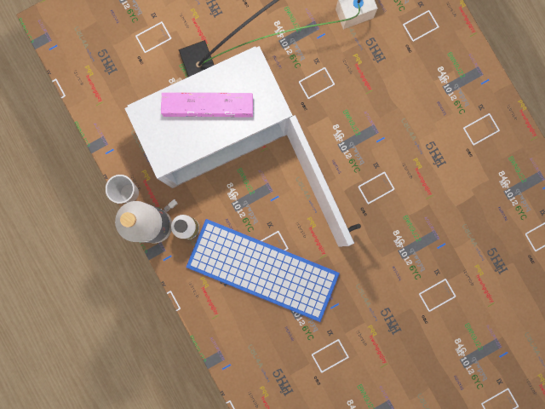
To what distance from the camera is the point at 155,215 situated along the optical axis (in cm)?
141.9

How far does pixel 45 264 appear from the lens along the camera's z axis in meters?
2.257

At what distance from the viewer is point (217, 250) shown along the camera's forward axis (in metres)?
1.624

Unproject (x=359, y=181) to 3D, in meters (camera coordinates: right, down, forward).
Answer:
(0.220, -0.059, 1.653)

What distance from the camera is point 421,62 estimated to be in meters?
1.675

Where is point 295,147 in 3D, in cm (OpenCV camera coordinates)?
(5.7, -13.7, 158.7)

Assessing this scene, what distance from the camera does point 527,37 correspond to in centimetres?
231.4

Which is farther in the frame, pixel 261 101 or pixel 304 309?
pixel 304 309

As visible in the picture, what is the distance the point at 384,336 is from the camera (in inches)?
64.00

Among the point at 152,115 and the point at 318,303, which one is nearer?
the point at 152,115

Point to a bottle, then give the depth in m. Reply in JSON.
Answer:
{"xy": [185, 227], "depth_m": 1.504}

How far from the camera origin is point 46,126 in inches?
90.20

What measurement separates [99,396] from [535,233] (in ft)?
4.890

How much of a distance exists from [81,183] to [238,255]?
0.894 meters

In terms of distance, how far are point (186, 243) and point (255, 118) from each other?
394mm

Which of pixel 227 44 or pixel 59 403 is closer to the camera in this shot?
pixel 227 44

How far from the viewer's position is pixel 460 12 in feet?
5.524

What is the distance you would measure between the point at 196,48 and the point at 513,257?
3.104 ft
